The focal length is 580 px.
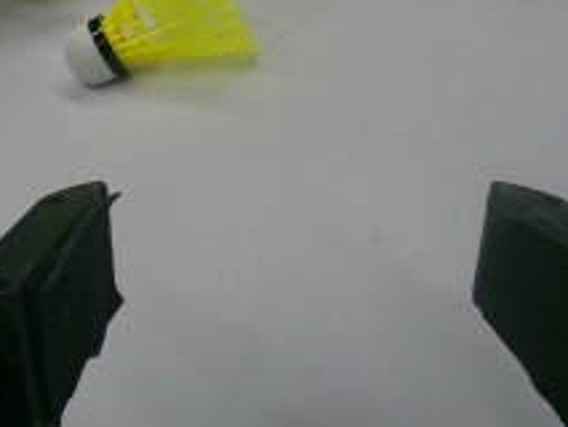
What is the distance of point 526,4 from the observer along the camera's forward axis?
0.902 feet

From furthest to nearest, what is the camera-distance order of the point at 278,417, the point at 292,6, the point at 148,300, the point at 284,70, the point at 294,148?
the point at 292,6 > the point at 284,70 > the point at 294,148 > the point at 148,300 > the point at 278,417

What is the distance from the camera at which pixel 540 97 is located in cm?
22.1

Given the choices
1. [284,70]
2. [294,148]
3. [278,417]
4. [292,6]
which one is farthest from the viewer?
[292,6]

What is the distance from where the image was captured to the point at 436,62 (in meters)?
0.245

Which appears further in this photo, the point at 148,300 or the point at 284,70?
the point at 284,70

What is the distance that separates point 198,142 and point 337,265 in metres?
0.081

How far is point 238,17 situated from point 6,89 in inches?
4.56

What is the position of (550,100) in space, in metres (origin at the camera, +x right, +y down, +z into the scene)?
(0.098, -0.042, 0.219)

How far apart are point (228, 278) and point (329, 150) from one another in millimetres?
66

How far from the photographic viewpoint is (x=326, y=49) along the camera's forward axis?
0.262 metres

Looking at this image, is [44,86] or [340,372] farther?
[44,86]

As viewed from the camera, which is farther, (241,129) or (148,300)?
(241,129)

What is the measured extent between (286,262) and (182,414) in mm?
53

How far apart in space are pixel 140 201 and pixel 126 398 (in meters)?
0.075

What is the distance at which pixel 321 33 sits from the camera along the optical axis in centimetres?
27.3

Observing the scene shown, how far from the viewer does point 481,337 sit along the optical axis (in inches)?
5.86

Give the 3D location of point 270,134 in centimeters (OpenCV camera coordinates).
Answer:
(-0.5, -3.0, 21.9)

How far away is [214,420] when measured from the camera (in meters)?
0.138

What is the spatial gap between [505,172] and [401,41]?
9.5 centimetres

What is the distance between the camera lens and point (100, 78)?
25.0 cm

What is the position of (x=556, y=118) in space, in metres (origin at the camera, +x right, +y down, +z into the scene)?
(0.096, -0.034, 0.210)

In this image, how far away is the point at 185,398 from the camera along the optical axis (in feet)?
0.469
